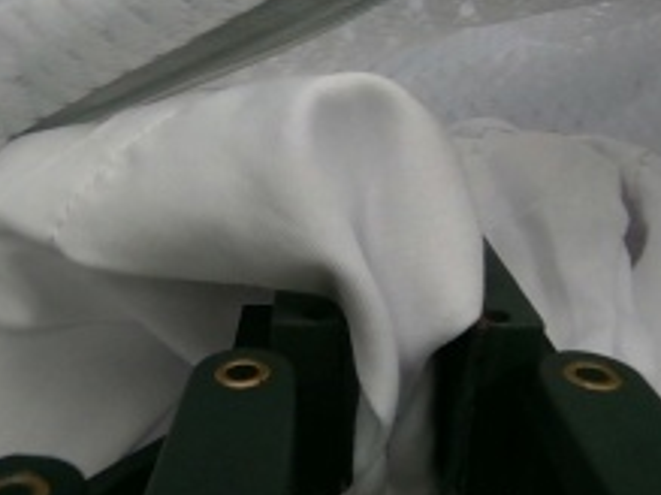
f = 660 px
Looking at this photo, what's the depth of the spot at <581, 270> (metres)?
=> 0.154 m.
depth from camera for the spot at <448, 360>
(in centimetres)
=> 8.4 cm.
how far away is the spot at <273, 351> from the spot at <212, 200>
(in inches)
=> 0.8 in.
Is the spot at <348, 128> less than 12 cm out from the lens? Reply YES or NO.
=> YES.
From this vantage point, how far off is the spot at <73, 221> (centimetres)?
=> 9.3 cm.
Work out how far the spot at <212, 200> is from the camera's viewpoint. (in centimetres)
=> 8.5 cm.
